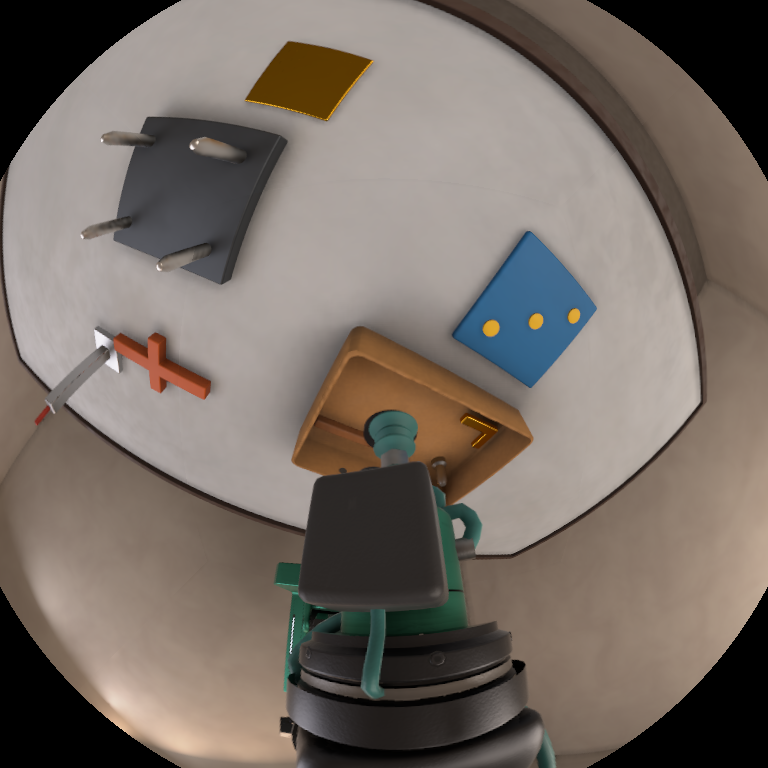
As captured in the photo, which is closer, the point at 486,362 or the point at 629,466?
the point at 486,362

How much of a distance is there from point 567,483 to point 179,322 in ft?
2.24

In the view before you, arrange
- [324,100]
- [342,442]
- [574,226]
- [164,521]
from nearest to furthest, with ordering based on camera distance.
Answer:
[324,100], [574,226], [342,442], [164,521]

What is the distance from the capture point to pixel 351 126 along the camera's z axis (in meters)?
0.12

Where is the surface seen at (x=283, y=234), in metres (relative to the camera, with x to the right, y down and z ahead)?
(-0.080, -0.119, 0.175)

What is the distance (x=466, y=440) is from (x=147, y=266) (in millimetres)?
420

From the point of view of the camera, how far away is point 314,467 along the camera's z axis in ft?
0.89

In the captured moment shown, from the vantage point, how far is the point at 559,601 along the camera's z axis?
3.518 feet

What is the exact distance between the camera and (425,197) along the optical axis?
16.1cm

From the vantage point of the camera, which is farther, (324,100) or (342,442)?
(342,442)

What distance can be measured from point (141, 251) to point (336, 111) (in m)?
0.21

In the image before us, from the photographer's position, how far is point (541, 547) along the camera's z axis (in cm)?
147.3

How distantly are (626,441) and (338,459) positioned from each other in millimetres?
543

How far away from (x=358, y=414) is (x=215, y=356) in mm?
170

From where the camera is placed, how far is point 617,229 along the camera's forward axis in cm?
15.4

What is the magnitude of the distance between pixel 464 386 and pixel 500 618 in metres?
2.38

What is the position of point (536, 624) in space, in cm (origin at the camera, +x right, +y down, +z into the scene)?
(111.2, 175.3, 108.8)

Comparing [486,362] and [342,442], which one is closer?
[486,362]

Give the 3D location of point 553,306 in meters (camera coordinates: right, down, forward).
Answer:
(0.159, -0.073, 0.203)

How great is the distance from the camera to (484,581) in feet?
5.69

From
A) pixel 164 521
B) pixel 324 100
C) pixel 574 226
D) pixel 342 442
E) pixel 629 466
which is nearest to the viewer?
pixel 324 100

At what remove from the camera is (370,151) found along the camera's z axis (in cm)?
13.9

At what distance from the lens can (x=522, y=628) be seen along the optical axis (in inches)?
45.35
